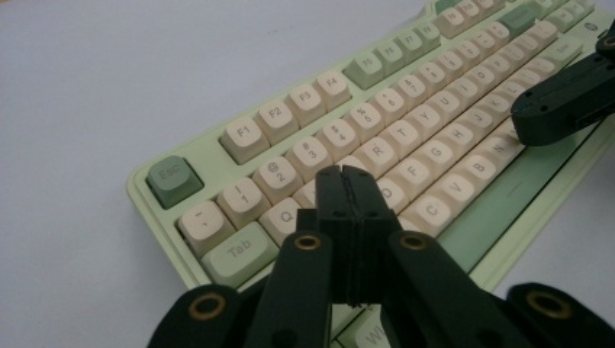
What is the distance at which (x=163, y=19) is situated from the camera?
265mm

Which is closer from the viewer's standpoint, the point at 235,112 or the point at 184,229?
the point at 184,229

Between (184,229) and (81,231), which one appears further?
(81,231)

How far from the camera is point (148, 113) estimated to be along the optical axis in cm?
20.4

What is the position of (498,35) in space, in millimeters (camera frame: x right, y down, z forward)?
(130, -94, 211)

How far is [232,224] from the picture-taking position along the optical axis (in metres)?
0.134

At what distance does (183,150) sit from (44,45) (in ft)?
0.619

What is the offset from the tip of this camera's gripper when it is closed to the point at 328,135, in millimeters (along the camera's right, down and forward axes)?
(0, -25, 41)

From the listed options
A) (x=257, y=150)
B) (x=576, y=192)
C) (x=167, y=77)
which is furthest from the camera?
(x=167, y=77)

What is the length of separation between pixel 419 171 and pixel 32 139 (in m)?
0.224

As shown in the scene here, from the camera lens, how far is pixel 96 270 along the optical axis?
5.80 inches

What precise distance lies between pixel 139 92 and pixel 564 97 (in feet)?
0.789

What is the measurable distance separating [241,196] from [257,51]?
154 millimetres

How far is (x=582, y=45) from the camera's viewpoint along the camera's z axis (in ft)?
0.712

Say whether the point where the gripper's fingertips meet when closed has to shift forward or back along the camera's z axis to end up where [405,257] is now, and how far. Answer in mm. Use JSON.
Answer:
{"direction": "back", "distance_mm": 50}

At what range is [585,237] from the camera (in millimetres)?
166

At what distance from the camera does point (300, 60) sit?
0.789ft

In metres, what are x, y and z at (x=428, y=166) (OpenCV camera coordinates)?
(0.060, -0.004, 0.154)

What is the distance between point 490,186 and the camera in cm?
15.3

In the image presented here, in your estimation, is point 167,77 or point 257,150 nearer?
point 257,150

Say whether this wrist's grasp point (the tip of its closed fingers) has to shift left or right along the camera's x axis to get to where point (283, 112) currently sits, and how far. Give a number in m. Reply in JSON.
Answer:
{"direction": "left", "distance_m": 0.022}

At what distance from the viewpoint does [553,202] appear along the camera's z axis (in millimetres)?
153

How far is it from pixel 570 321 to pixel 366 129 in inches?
4.64

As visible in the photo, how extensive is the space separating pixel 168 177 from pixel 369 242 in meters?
0.095

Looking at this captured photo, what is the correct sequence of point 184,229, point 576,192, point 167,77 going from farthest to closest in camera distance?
point 167,77, point 576,192, point 184,229

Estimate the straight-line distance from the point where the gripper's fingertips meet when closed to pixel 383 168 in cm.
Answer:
4.8

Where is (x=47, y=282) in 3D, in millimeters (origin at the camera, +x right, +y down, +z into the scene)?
(-119, 50, 143)
